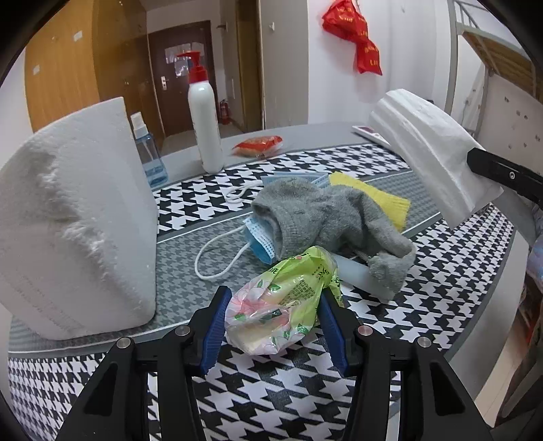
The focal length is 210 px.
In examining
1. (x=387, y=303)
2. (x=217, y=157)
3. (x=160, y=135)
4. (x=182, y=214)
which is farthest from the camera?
(x=160, y=135)

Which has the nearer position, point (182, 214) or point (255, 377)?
point (255, 377)

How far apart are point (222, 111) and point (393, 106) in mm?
3661

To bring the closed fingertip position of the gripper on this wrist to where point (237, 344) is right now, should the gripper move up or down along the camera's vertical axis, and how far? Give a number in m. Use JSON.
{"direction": "down", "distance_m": 0.023}

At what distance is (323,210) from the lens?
0.16m

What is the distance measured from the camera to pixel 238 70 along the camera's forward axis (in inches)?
81.22

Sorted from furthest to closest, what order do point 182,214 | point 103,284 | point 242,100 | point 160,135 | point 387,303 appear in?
point 160,135, point 242,100, point 182,214, point 387,303, point 103,284

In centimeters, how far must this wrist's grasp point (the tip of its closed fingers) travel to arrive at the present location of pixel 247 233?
5.8

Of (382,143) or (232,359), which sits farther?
(382,143)

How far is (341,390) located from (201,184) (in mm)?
299

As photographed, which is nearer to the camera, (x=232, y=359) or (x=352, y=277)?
(x=232, y=359)

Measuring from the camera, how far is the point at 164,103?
8.656 ft

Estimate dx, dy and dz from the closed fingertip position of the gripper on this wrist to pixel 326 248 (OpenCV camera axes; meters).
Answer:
(0.045, -0.024, 0.041)

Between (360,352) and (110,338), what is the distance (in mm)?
196

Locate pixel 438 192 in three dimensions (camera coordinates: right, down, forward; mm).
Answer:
(121, -32, 115)

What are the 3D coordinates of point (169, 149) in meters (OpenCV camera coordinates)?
(-1.473, -1.222, 2.519)

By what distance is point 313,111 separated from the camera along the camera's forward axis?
3.922 feet

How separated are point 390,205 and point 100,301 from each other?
0.974ft

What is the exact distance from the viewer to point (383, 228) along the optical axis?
0.15 meters

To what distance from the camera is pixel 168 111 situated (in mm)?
2767

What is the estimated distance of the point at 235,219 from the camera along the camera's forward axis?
0.756ft

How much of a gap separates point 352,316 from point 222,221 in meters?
0.18

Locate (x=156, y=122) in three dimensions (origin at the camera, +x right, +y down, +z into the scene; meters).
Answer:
(-1.751, -1.699, 2.435)

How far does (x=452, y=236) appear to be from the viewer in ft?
0.64

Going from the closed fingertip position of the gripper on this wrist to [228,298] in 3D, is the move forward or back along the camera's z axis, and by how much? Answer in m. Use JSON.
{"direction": "back", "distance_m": 0.021}

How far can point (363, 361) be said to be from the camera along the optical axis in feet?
0.20

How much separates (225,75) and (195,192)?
357.1 cm
